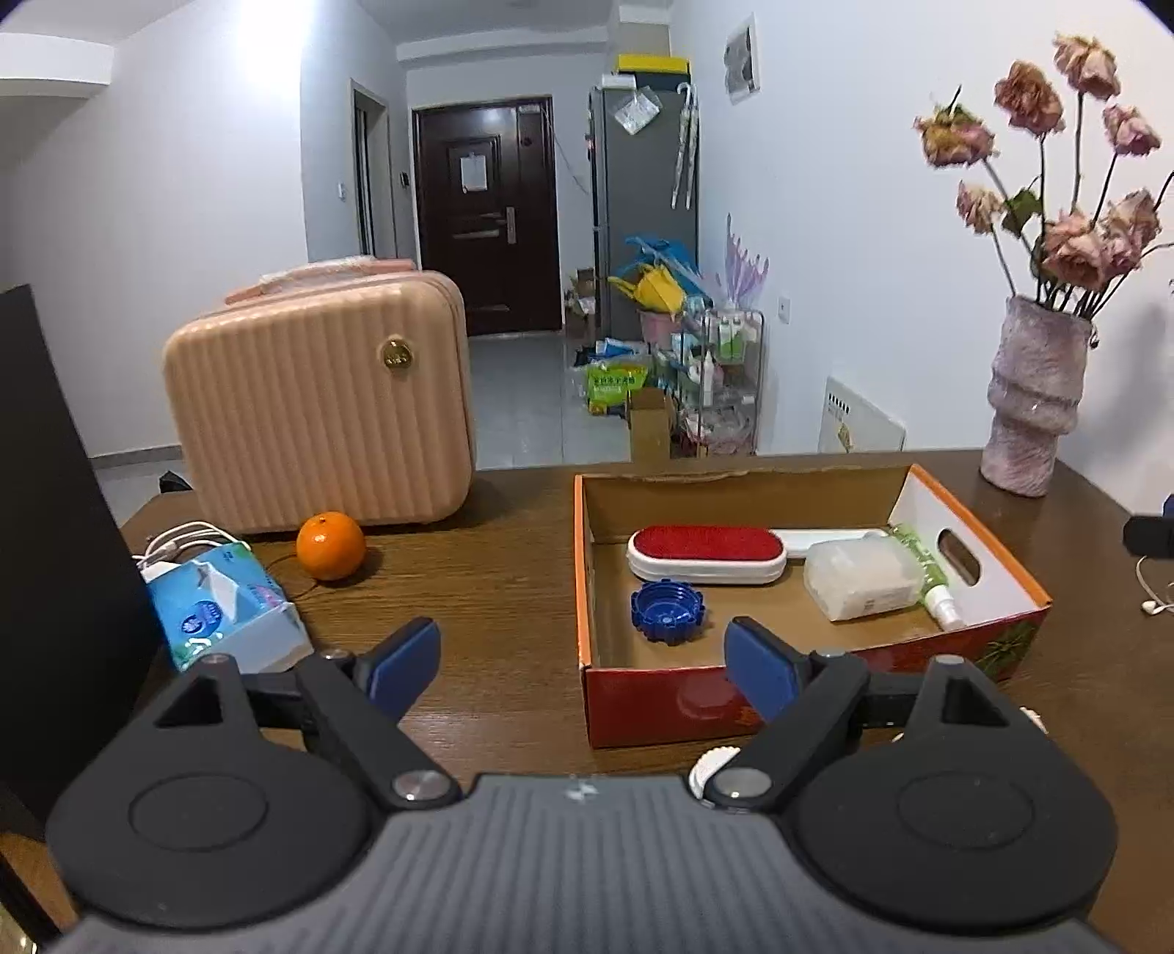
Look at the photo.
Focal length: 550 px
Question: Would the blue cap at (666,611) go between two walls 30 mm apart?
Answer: no

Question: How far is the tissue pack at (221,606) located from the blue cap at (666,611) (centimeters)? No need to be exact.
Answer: about 32 cm

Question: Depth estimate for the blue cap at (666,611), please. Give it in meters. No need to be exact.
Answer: about 0.38 m

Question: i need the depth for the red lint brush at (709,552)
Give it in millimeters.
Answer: about 428 mm

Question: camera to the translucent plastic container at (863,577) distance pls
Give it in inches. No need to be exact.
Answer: about 15 in

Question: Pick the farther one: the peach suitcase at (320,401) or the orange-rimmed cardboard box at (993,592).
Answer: the peach suitcase

